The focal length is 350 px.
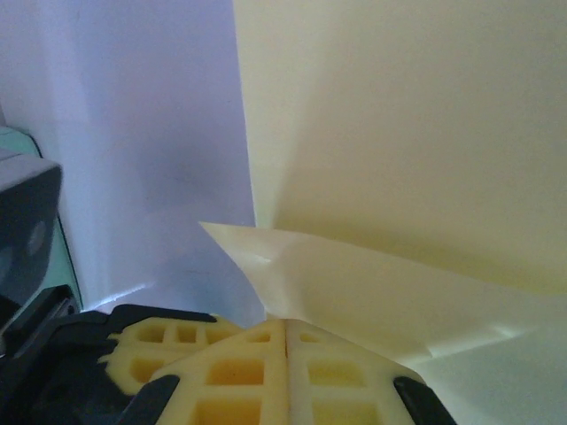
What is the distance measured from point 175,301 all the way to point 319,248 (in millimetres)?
125

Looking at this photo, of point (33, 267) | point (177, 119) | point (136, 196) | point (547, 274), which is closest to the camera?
point (547, 274)

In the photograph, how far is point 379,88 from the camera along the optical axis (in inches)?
3.02

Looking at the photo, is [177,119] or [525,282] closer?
[525,282]

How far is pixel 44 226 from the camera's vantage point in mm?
111

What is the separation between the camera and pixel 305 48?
0.088m

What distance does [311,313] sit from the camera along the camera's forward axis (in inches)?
4.52

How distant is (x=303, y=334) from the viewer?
0.268 feet

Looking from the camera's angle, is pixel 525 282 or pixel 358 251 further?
pixel 358 251

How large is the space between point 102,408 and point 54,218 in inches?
2.50

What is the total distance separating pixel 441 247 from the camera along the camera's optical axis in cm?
7.6

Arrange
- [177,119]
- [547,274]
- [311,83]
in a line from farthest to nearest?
[177,119] > [311,83] > [547,274]

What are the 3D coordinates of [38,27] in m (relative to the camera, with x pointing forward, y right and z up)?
(0.245, -0.173, 0.131)

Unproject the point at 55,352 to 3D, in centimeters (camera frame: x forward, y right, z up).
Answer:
(11.0, -7.2, -4.5)

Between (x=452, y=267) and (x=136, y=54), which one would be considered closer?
(x=452, y=267)

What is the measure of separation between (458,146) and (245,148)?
0.220ft

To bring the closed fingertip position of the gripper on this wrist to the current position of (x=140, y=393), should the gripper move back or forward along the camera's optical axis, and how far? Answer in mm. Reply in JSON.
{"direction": "back", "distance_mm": 36}

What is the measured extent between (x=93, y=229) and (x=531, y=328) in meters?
0.300

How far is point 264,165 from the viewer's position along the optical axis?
0.111 m

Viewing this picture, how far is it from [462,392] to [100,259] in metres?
0.293

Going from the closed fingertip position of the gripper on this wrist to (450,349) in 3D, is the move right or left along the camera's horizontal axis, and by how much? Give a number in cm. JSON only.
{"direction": "right", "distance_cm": 3.8}

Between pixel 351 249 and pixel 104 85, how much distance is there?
0.169 metres

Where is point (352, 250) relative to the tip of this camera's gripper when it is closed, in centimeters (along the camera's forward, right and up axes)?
(0.0, 1.8, 2.3)

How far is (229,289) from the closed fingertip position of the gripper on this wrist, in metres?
0.060

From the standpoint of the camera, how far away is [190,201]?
0.153 metres

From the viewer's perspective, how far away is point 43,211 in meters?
0.107

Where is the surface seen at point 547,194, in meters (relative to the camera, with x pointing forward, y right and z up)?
(0.060, 0.046, 0.003)
